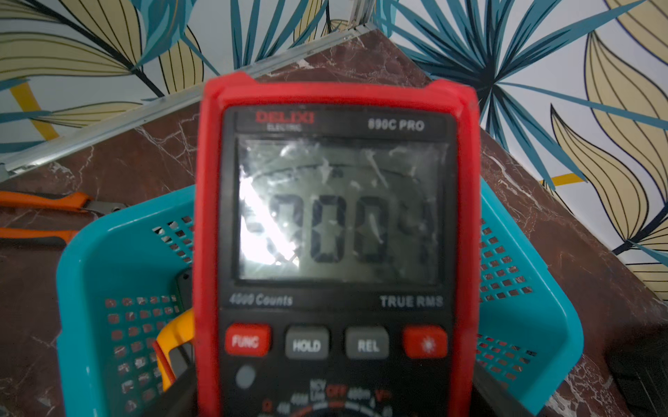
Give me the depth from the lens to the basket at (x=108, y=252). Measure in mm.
Close to 168 millimeters.
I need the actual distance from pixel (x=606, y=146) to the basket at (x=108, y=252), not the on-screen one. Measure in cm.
That's roughly 62.6 centimeters.
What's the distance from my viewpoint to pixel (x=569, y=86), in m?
I'd estimate 0.357 meters.
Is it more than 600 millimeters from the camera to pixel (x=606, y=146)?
no
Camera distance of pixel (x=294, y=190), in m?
About 0.061 meters from the camera.
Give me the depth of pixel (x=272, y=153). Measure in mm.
About 61 millimeters from the camera.
